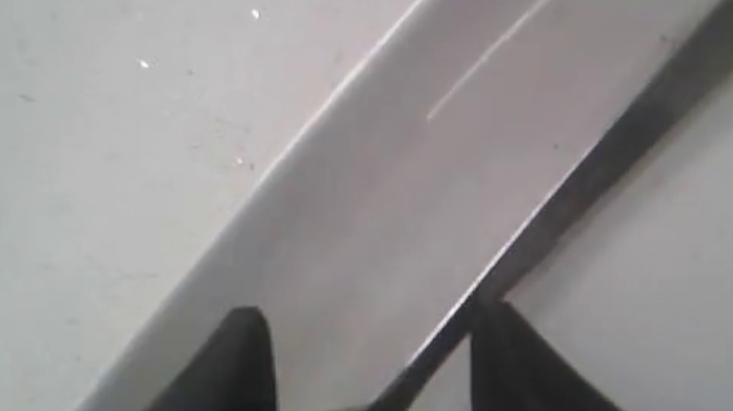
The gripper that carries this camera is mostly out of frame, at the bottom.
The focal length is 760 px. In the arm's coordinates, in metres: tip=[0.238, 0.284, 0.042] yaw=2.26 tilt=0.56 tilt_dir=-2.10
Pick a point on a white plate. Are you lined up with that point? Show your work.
White plate: pixel (726, 365)
Where the gripper would land: (386, 391)
Gap right in the picture: about 0.065 m
Gap up in the picture: about 0.008 m
Picture right, in the arm's axes = (cos(yaw), sin(yaw)) = (cos(2.26), sin(2.26)) = (-0.636, 0.772)
Picture up, in the arm's axes = (-sin(yaw), cos(yaw)) = (-0.772, -0.636)
Move = gap right * picture right + gap up * picture up = 0.065 * (-0.636, 0.772) + 0.008 * (-0.772, -0.636) = (-0.048, 0.045) m
New position = tip + move = (0.238, 0.284) + (-0.048, 0.045) = (0.190, 0.329) m
Length of the move = sqrt((-0.048)^2 + 0.045^2) = 0.066 m
Lined up (within 0.02 m)? 0.066 >= 0.02, so no
